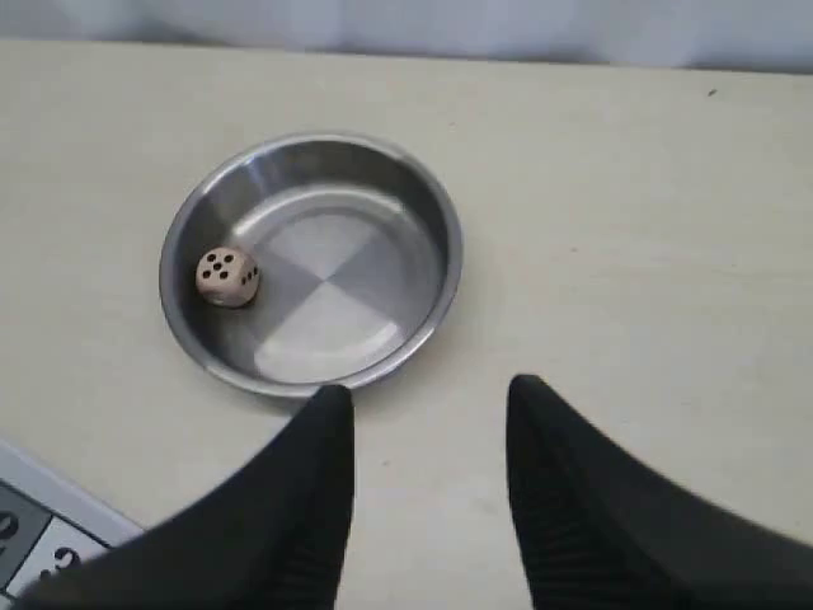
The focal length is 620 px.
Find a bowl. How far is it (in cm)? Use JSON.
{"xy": [348, 228], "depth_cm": 42.4}
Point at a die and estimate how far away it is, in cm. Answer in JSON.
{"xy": [226, 273], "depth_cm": 39.0}
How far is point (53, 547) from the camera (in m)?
0.34
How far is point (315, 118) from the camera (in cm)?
47.6
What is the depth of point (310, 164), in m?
0.42
